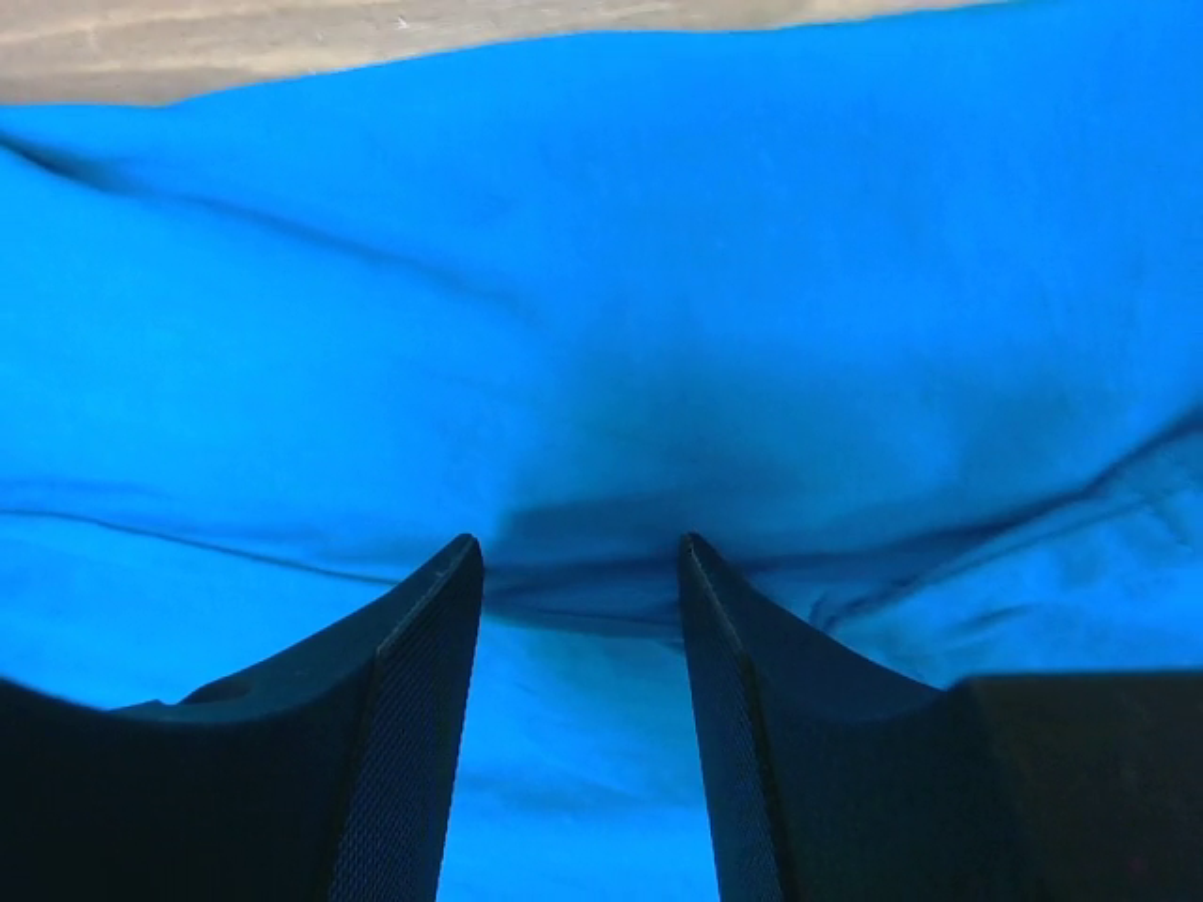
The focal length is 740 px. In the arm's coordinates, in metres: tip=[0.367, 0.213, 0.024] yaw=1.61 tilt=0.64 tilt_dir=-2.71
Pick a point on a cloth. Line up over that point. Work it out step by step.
Cloth: at (574, 549)
Where the gripper would land: (587, 538)
Offset right in the image ≈ -0.003 m
Offset up in the image ≈ -0.003 m
Image right, in the arm's axes = (cos(yaw), sin(yaw)) = (cos(1.61), sin(1.61)) = (-0.039, 0.999)
Image up, in the arm's axes = (-sin(yaw), cos(yaw)) = (-0.999, -0.039)
Move = offset right × image right + offset up × image up = -0.003 × (-0.039, 0.999) + (-0.003) × (-0.999, -0.039) = (0.003, -0.003) m
Target = tip + move = (0.367, 0.213) + (0.003, -0.003) = (0.370, 0.210) m
Length of the move = √(0.003² + (-0.003)²) = 0.004 m
Lined up to begin with (within 0.02 m)? 0.004 < 0.02, so yes
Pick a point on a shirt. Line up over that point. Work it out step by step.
Shirt: at (602, 282)
Where the gripper would land: (587, 538)
Offset right in the image ≈ 0.005 m
Offset up in the image ≈ 0.053 m
Image right, in the arm's axes = (cos(yaw), sin(yaw)) = (cos(1.61), sin(1.61)) = (-0.039, 0.999)
Image up, in the arm's axes = (-sin(yaw), cos(yaw)) = (-0.999, -0.039)
Move = offset right × image right + offset up × image up = 0.005 × (-0.039, 0.999) + 0.053 × (-0.999, -0.039) = (-0.053, 0.003) m
Target = tip + move = (0.367, 0.213) + (-0.053, 0.003) = (0.314, 0.216) m
Length of the move = √((-0.053)² + 0.003²) = 0.053 m
Lined up to begin with (within 0.02 m)? 0.053 ≥ 0.02, so no
